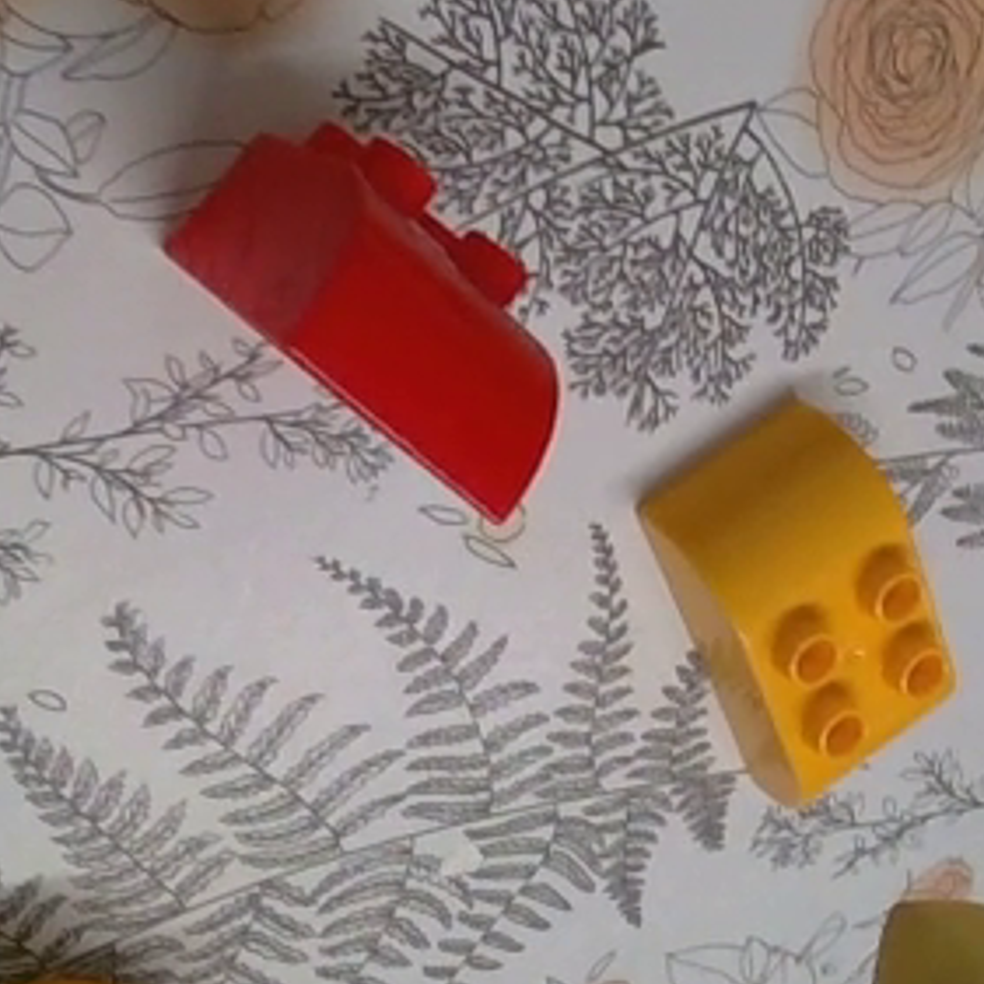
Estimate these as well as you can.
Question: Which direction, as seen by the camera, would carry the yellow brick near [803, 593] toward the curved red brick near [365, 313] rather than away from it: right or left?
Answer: left

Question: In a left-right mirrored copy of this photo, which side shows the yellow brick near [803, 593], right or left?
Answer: left

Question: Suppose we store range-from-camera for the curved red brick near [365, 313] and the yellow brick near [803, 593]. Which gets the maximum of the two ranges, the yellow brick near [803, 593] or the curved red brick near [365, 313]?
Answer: the yellow brick

